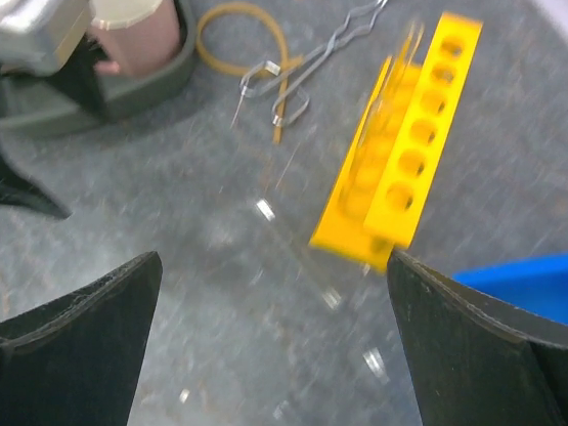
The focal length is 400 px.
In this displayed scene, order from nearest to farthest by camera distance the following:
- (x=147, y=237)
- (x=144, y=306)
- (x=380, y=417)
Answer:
1. (x=144, y=306)
2. (x=380, y=417)
3. (x=147, y=237)

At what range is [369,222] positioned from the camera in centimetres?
31.0

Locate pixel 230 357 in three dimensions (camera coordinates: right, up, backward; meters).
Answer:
(-0.049, -0.132, -0.366)

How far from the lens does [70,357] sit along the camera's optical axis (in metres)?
0.084

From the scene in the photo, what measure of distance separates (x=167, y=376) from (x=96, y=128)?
0.908 feet

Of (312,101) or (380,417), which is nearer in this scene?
(380,417)

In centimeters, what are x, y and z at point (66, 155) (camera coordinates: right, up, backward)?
(-24.0, 6.4, -43.3)

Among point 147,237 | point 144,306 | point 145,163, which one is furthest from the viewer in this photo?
point 145,163

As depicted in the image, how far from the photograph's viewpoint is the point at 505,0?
498 millimetres

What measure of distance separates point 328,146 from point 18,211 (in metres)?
0.334

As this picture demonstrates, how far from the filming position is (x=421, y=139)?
0.339 meters

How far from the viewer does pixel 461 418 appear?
0.093 metres

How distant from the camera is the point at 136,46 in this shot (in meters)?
0.374

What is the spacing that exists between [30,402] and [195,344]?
1.028 ft

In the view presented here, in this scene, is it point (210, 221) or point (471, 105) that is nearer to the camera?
point (210, 221)

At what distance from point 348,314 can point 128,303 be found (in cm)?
28.9

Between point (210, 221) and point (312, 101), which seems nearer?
point (210, 221)

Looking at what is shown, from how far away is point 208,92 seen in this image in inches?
18.00

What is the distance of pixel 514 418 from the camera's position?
73 millimetres

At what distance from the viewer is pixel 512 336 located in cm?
7.5

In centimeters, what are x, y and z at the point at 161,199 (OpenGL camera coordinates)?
(-12.8, 1.5, -41.6)

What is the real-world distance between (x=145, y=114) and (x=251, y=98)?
0.121 meters

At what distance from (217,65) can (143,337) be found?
1.306 feet
